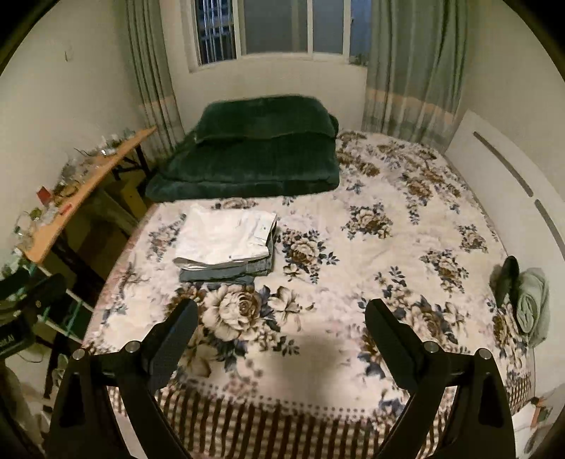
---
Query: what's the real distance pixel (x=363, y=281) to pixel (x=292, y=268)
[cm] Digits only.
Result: 20.9
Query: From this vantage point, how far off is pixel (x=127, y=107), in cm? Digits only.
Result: 130.0
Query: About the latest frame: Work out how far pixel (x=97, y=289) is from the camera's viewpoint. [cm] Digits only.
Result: 86.1
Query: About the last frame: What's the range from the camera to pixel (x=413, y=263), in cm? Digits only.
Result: 60.7
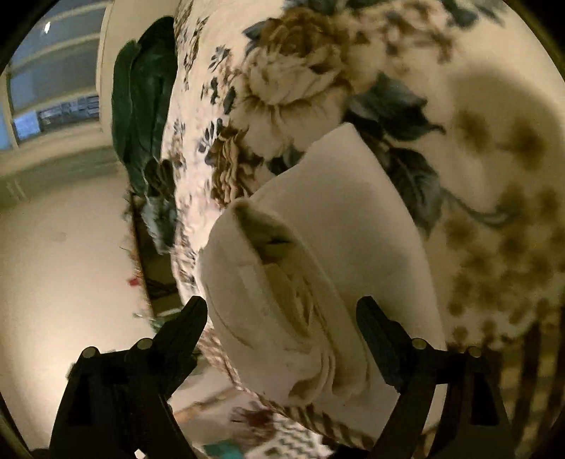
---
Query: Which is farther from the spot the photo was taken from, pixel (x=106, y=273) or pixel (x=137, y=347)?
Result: pixel (x=106, y=273)
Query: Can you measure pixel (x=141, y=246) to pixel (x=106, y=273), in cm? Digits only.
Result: 49.1
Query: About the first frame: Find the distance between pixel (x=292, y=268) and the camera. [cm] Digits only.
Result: 60.7
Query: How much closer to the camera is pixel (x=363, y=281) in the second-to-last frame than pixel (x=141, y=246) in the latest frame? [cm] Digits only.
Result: 90.0
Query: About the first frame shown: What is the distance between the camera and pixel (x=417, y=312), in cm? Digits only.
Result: 50.4
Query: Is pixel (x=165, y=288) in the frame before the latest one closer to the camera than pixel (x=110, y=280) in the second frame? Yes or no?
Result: Yes
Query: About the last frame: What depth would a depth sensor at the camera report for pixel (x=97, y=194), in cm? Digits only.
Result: 159.9
